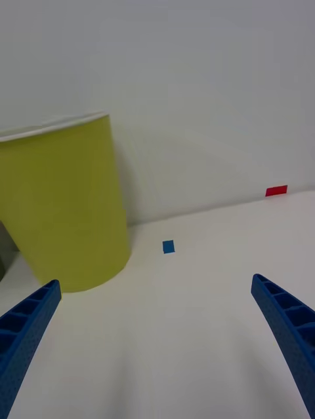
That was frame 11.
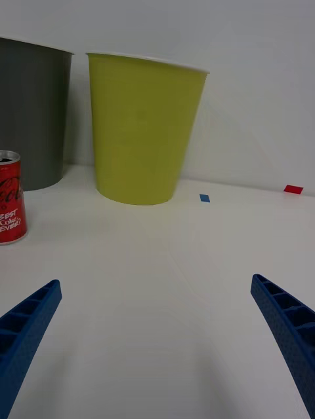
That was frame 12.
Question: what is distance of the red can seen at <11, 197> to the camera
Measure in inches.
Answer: Roughly 11.4 inches.

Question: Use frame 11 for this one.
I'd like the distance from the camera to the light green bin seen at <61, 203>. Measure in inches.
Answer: About 12.3 inches.

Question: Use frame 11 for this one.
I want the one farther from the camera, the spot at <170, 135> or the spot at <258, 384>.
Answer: The spot at <170, 135> is further.

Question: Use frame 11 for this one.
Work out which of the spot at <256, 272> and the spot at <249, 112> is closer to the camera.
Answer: It's the spot at <256, 272>.

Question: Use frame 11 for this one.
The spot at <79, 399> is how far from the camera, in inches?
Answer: Depth: 9.4 inches.

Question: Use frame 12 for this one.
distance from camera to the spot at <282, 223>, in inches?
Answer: That's 18.9 inches.

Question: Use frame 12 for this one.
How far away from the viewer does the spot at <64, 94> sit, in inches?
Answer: 17.3 inches.

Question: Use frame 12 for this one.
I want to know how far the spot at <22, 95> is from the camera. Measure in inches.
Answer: Estimated at 14.8 inches.

